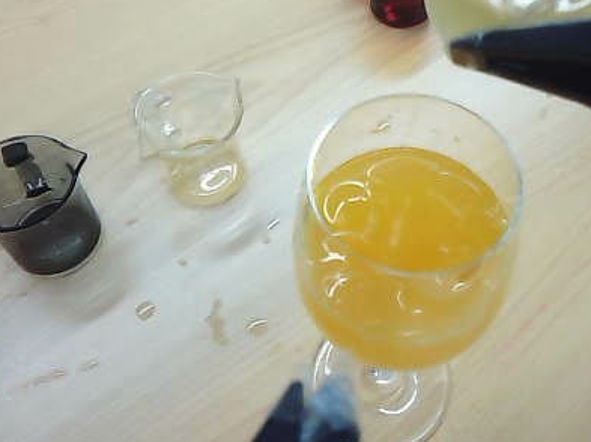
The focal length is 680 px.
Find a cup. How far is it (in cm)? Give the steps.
Position in the image: (188, 116)
Edges: (139, 137), (233, 137)
Apparent size = 233 - 139 = 94 px
Real size: about 6.1 cm
Depth = focal length * real size / apparent size = 680 * 6.1 / 94 = 44.1 cm
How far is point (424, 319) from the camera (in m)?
0.204
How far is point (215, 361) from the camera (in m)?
0.366
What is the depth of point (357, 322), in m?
0.206
